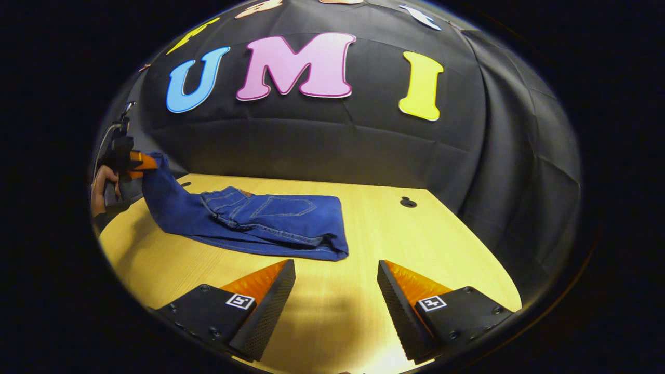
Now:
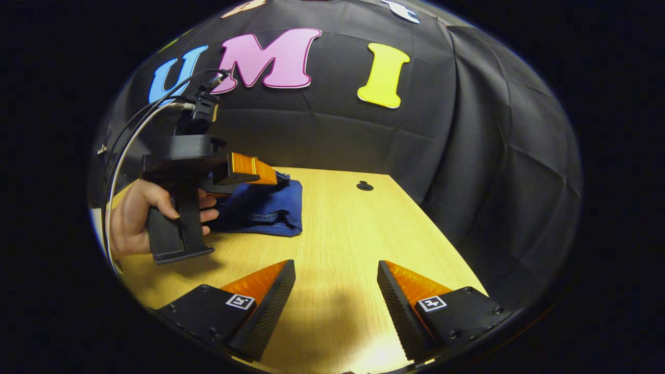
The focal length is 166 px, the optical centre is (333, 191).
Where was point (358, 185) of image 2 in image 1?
[401, 201]
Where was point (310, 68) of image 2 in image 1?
[350, 77]
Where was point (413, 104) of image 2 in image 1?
[450, 116]
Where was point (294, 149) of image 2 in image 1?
[334, 163]
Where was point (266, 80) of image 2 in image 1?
[303, 87]
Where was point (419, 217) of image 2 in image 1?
[463, 233]
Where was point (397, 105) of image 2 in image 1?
[436, 117]
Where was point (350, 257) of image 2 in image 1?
hidden
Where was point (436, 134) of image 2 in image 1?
[470, 146]
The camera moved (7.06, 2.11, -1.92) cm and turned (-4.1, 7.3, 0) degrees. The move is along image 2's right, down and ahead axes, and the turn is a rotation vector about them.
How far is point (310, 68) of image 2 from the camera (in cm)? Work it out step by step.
Match in image 1: (350, 77)
Lens distortion: too large to triangulate
Depth ~ 36.8 cm
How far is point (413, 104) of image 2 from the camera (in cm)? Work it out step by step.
Match in image 1: (450, 116)
Lens distortion: too large to triangulate
Depth ~ 46.1 cm
